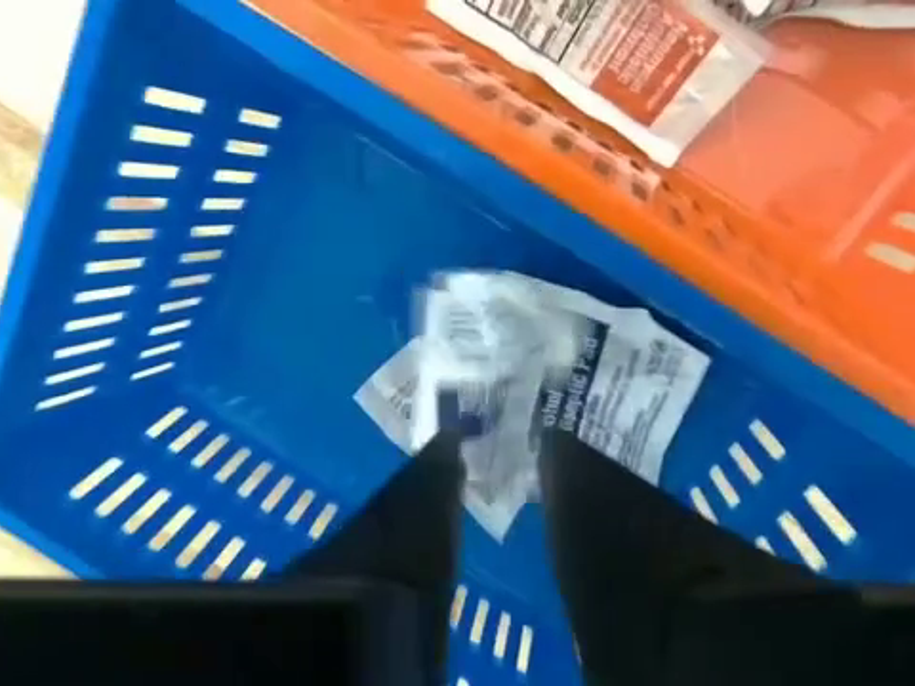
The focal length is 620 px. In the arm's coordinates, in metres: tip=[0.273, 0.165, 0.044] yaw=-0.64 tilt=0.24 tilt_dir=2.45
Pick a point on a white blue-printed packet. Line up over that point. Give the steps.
White blue-printed packet: at (473, 363)
Where the gripper would land: (521, 371)
Gap right in the image ≈ -0.012 m
Gap up in the image ≈ 0.002 m
Image right, in the arm's axes = (cos(yaw), sin(yaw)) = (cos(-0.64), sin(-0.64)) = (0.802, -0.597)
Image up, in the arm's axes = (-sin(yaw), cos(yaw)) = (0.597, 0.802)
Move = gap right · image right + gap up · image up = -0.012 · (0.802, -0.597) + 0.002 · (0.597, 0.802) = (-0.008, 0.009) m
New position = tip + move = (0.273, 0.165) + (-0.008, 0.009) = (0.265, 0.174) m
Distance to move = √((-0.008)² + 0.009²) = 0.012 m
Already lined up (within 0.02 m)? 0.012 < 0.02, so yes
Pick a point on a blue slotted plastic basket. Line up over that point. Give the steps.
Blue slotted plastic basket: at (168, 303)
Where the gripper would land: (521, 371)
Gap right in the image ≈ -0.083 m
Gap up in the image ≈ 0.014 m
Image right, in the arm's axes = (cos(yaw), sin(yaw)) = (cos(-0.64), sin(-0.64)) = (0.802, -0.597)
Image up, in the arm's axes = (-sin(yaw), cos(yaw)) = (0.597, 0.802)
Move = gap right · image right + gap up · image up = -0.083 · (0.802, -0.597) + 0.014 · (0.597, 0.802) = (-0.058, 0.061) m
New position = tip + move = (0.273, 0.165) + (-0.058, 0.061) = (0.215, 0.226) m
Distance to move = √((-0.058)² + 0.061²) = 0.084 m
Already lined up (within 0.02 m)? 0.084 ≥ 0.02, so no
